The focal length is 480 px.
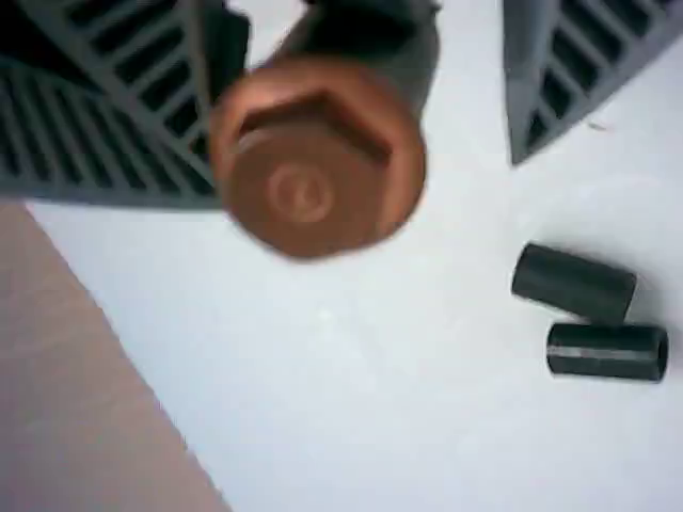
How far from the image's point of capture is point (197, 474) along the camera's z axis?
0.238 m

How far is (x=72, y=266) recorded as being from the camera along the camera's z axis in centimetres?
25.1

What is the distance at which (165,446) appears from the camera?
23.8 cm

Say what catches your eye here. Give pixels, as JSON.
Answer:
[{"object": "black sleeve", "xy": [367, 32]}]

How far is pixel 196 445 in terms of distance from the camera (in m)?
0.243

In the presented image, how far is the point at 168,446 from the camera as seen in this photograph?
0.780 feet
